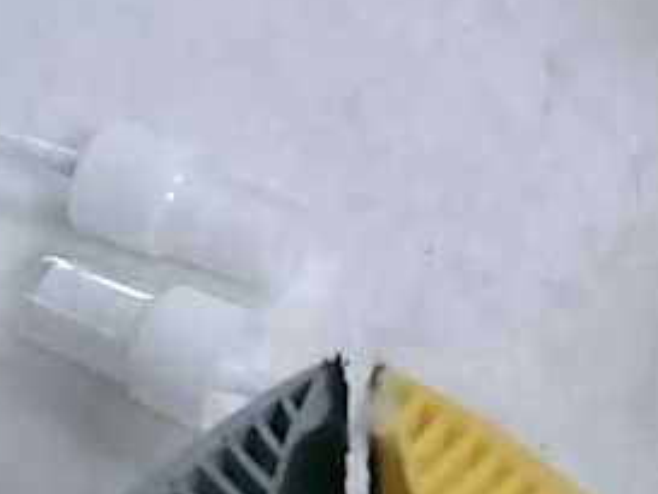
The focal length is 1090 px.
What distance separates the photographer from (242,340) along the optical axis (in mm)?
230

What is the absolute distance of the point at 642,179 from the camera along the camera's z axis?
0.253 meters

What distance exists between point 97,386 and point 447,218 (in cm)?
8.7

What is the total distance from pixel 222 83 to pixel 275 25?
0.022 meters

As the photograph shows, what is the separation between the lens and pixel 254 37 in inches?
11.17

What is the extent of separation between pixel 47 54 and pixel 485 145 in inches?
4.54

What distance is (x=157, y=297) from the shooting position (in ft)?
0.767

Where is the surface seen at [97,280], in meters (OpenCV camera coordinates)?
(-0.051, 0.007, 0.247)

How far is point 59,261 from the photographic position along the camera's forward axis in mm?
253

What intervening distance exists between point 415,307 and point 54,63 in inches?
4.52

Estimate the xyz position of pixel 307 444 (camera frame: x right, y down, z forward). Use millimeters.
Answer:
(-2, 22, 122)

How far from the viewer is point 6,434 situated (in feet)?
0.798

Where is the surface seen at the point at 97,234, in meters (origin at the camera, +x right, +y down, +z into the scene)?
(-0.053, -0.003, 0.255)

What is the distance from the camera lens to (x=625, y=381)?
0.233 meters

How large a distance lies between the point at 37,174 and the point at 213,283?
56mm

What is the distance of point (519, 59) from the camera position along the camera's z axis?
27.3 centimetres

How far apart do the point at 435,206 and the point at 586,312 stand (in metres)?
0.044

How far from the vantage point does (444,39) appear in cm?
27.8
